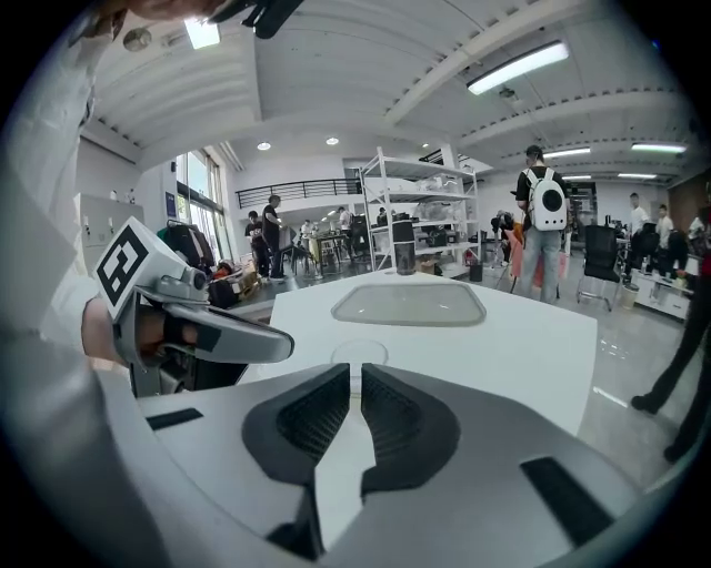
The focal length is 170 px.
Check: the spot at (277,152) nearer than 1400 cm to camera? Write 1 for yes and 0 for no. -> 1
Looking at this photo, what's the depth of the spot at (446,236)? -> 246 cm
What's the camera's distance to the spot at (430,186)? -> 231 cm
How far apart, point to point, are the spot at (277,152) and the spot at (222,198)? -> 301 cm
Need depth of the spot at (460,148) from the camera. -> 280 cm
